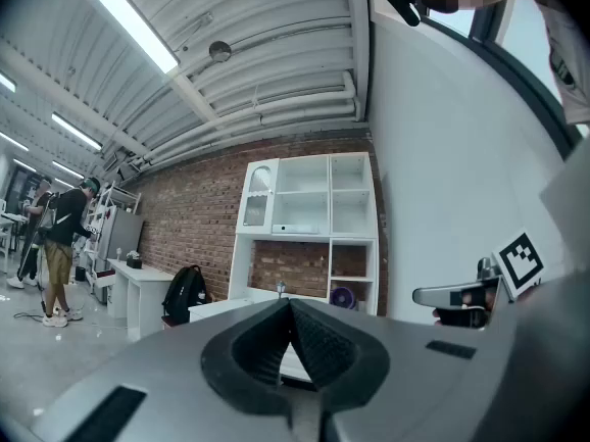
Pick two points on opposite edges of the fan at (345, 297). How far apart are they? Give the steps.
True size: about 16.3 cm
Opposite edges: (329, 294), (356, 299)
Apparent size = sqrt((356 - 329)^2 + (299 - 294)^2) = 27 px
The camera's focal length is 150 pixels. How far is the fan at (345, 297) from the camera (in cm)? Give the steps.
Distance from the camera = focal length * true size / apparent size = 150 * 16.3 / 27 = 90.6 cm
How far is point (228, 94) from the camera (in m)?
1.561
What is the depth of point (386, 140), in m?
1.072
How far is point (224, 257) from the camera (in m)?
1.531
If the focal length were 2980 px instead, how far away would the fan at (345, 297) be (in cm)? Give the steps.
Distance from the camera = focal length * true size / apparent size = 2980 * 16.3 / 27 = 1799.0 cm
